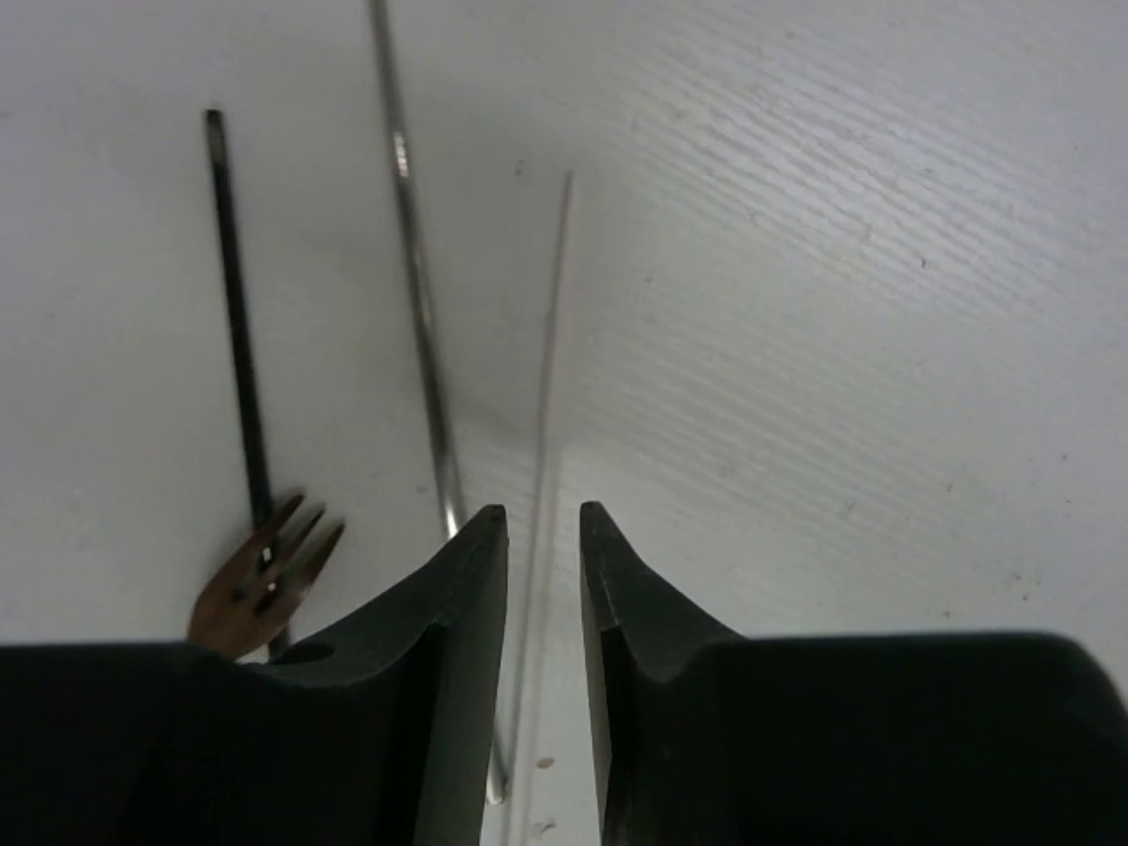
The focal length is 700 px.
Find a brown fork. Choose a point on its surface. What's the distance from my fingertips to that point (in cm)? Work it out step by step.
Where the fingertips would meet: pixel (542, 518), depth ≈ 14.9 cm
Brown fork: pixel (249, 603), depth ≈ 19.4 cm
Ahead = object depth - fingertip depth = 19.4 - 14.9 = 4.5 cm
Right of the fingertips ≈ -8.4 cm
Down from the fingertips ≈ 3.0 cm
Distance = sqrt(ahead^2 + right^2 + down^2) = sqrt(4.5^2 + (-8.4)^2 + 3.0^2) = 10.0 cm
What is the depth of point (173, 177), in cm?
16.3
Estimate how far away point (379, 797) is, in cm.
6.2
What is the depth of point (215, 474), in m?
0.19
